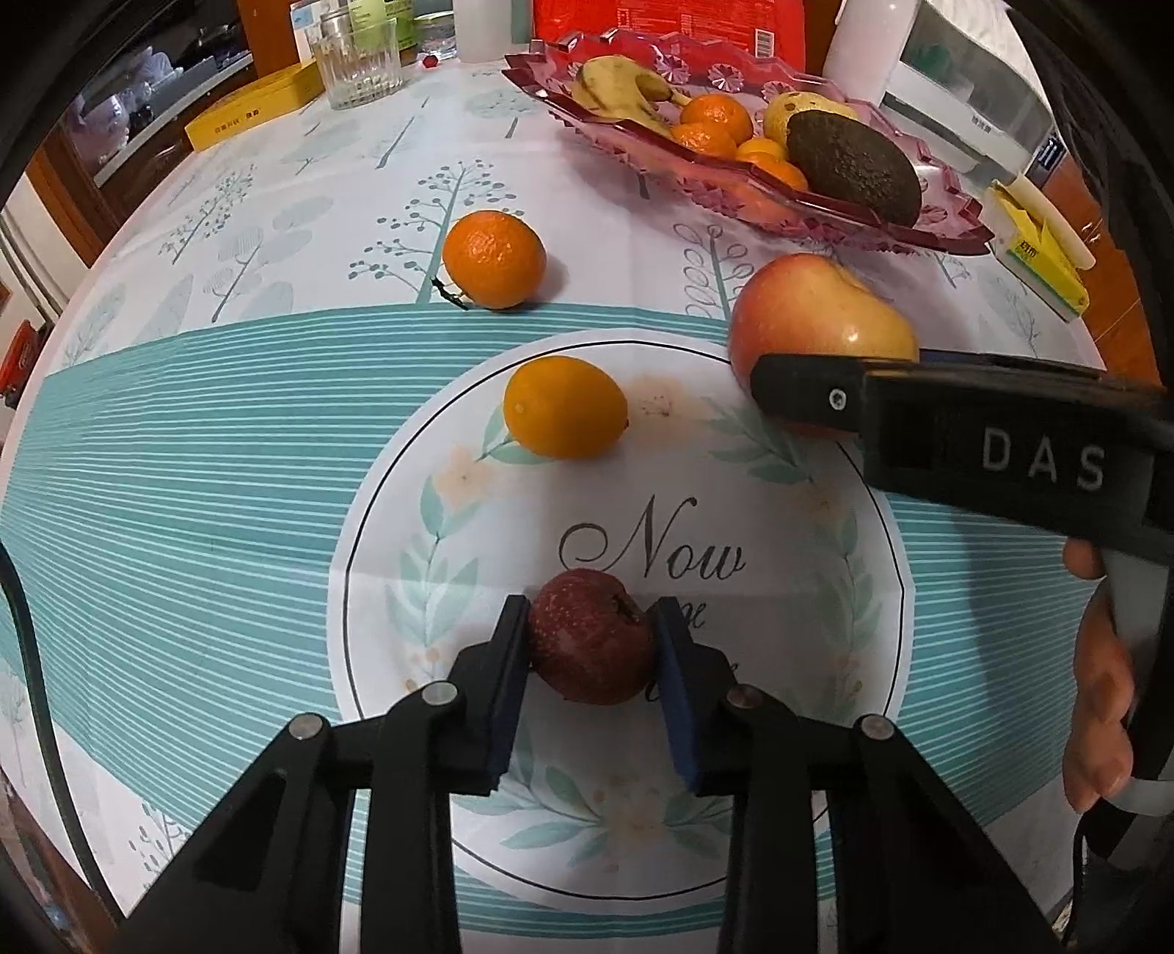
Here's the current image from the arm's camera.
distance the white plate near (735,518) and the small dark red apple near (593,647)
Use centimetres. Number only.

7.2

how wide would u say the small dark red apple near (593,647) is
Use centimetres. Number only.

3.0

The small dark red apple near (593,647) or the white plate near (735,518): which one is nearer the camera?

small dark red apple

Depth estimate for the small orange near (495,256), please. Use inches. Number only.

5.4

